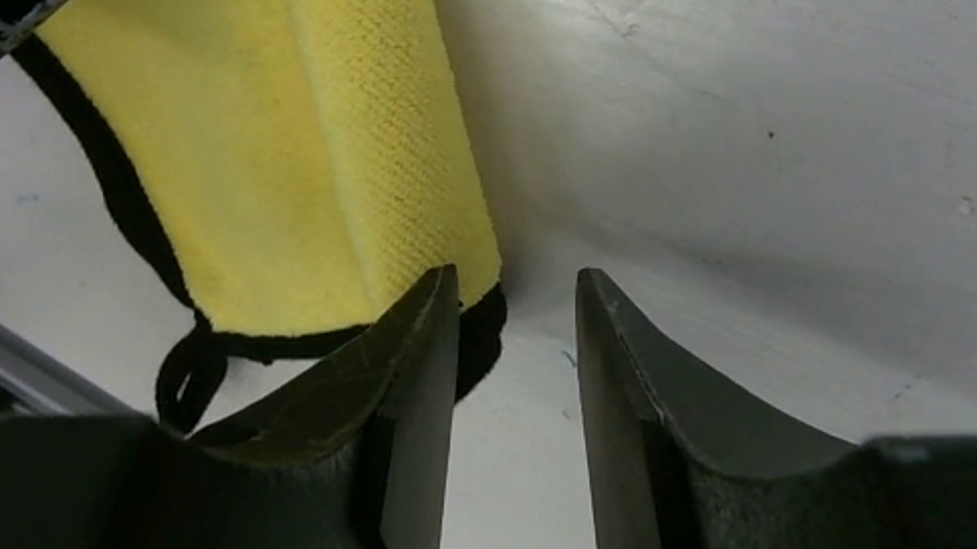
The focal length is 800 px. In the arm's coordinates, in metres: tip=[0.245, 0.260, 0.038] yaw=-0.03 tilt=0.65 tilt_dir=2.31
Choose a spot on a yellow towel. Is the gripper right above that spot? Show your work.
Yellow towel: at (253, 45)
Where the gripper would land: (582, 221)
Gap right in the picture ≈ -0.069 m
Gap up in the picture ≈ 0.036 m
Picture right, in the arm's axes = (cos(yaw), sin(yaw)) = (cos(-0.03), sin(-0.03)) = (1.000, -0.030)
Picture up, in the arm's axes = (-sin(yaw), cos(yaw)) = (0.030, 1.000)
Move = gap right × picture right + gap up × picture up = -0.069 × (1.000, -0.030) + 0.036 × (0.030, 1.000) = (-0.068, 0.038) m
Target = tip + move = (0.245, 0.260) + (-0.068, 0.038) = (0.177, 0.298) m
Length of the move = √((-0.068)² + 0.038²) = 0.078 m
Lined up (within 0.02 m)? 0.078 ≥ 0.02, so no
